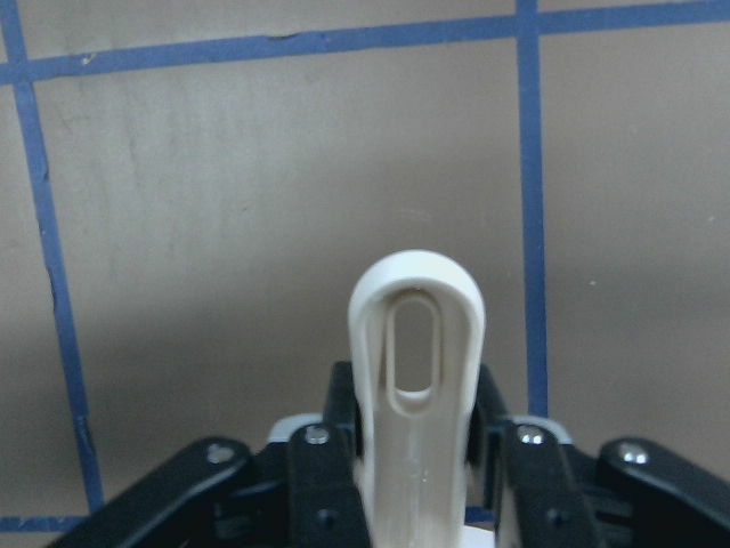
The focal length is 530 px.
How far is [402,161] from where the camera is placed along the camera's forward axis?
0.253 m

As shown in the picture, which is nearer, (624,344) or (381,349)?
(381,349)

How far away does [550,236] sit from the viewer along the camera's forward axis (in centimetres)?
25.2

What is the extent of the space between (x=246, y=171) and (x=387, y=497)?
0.549 ft

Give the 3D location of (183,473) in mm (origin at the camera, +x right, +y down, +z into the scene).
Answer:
(-34, 37, 96)

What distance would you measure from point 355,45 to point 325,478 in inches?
8.28

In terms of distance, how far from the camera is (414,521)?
0.158m

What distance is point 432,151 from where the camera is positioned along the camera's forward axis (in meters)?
0.251

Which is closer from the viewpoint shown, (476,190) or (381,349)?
(381,349)

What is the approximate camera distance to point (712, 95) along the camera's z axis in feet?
0.790

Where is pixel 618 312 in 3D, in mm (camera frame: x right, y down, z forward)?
(119, 19, 253)

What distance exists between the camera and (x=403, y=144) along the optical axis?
0.252m

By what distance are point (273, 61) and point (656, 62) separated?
17.7 cm

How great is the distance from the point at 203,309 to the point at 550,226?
17.5cm

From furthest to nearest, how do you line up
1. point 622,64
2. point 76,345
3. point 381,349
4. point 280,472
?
point 76,345 → point 622,64 → point 381,349 → point 280,472

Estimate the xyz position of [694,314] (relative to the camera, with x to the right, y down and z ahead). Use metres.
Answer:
(0.154, 0.020, 0.250)

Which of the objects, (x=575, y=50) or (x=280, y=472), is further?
(x=575, y=50)

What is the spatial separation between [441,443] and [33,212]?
0.777 feet

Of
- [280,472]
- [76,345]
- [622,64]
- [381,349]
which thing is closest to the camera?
[280,472]

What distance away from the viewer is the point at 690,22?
23.8 centimetres

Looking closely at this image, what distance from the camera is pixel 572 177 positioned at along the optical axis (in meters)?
0.249

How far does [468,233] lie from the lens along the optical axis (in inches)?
10.02

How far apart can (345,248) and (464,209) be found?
61 millimetres
